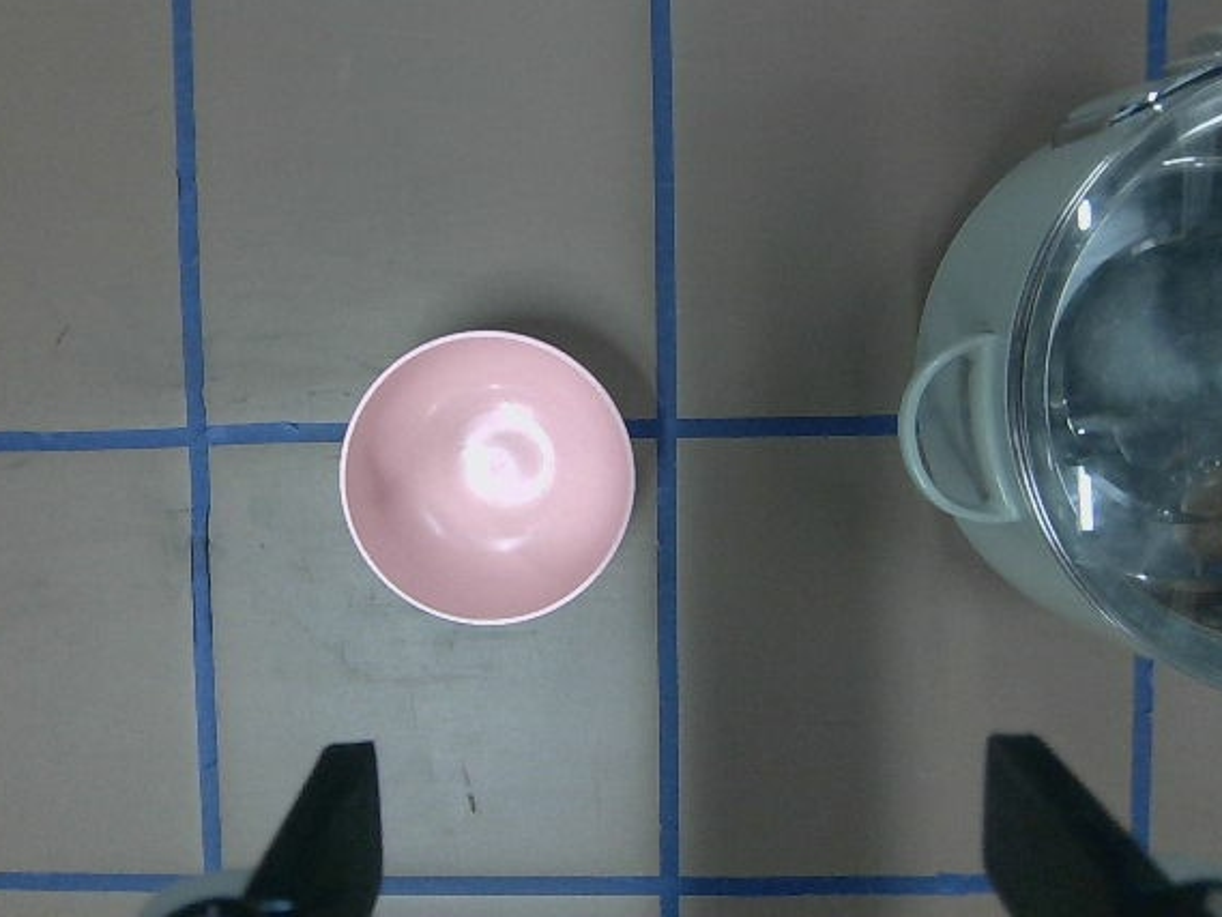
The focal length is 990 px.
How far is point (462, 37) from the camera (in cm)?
49.7
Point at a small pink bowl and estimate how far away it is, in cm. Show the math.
Location: (488, 456)
Edge pixels: (340, 477), (632, 477)
Size in the image = 632 - 340 = 292 px
Physical size ~ 13.4 cm
Depth = focal length * physical size / size in the image = 990 * 13.4 / 292 = 45.4 cm
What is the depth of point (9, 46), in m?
0.504
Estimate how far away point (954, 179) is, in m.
0.492
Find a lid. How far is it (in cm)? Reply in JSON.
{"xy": [1145, 325], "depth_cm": 44.6}
